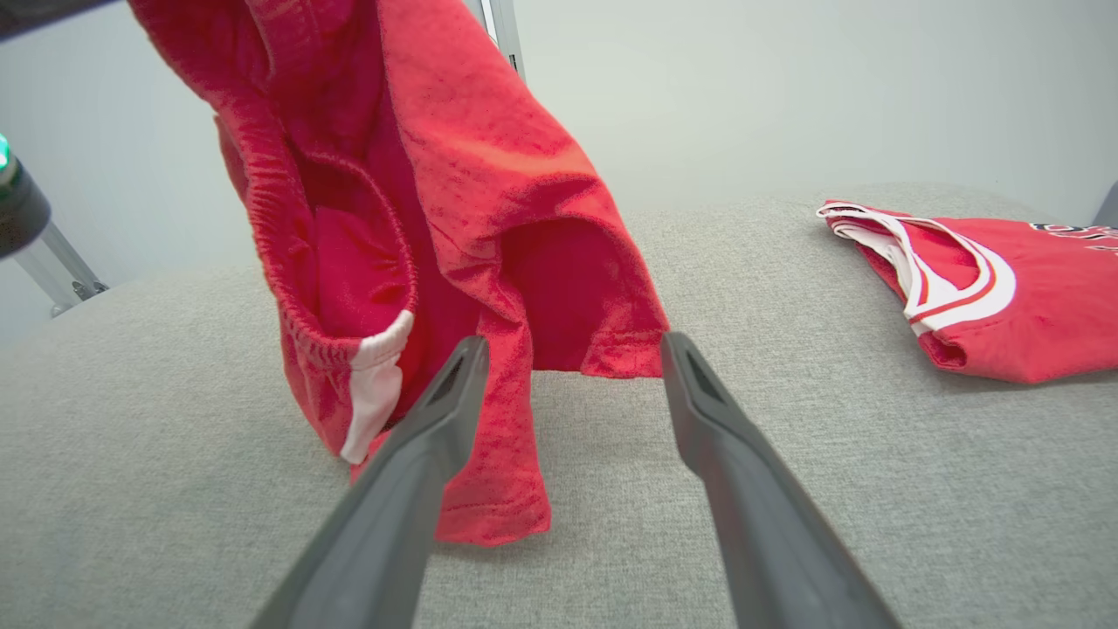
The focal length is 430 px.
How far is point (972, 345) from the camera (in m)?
0.187
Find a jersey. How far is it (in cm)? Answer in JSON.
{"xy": [987, 289], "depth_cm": 21.4}
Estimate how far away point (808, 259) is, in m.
0.305
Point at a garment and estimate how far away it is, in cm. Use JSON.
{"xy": [453, 201], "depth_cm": 13.2}
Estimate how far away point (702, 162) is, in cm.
68.3
